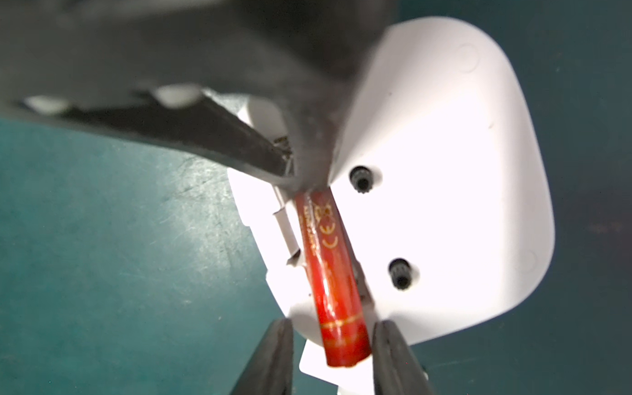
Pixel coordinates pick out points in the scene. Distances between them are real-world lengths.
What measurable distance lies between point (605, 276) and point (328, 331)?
5.23 inches

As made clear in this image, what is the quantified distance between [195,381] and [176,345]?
20mm

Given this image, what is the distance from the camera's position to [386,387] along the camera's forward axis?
79 mm

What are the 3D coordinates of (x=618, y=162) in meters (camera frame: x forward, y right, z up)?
(0.125, 0.126, 0.014)

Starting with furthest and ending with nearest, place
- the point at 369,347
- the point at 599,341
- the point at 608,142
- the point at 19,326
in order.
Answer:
the point at 19,326 > the point at 599,341 > the point at 608,142 > the point at 369,347

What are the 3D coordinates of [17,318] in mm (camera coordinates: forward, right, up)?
(167, -153, -57)

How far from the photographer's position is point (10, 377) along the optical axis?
175mm

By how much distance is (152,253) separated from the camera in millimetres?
152

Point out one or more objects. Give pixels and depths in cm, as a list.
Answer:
- battery [328, 267]: 8.9 cm

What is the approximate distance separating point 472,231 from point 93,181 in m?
0.164

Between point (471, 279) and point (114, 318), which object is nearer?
point (471, 279)

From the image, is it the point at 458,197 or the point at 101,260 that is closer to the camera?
the point at 458,197

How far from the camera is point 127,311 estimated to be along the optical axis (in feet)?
0.526

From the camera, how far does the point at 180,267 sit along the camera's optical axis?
0.501ft

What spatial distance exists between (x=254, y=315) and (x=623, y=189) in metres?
0.171

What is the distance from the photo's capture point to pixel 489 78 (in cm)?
8.5

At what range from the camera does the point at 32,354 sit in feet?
0.559

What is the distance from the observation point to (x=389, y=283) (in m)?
0.099
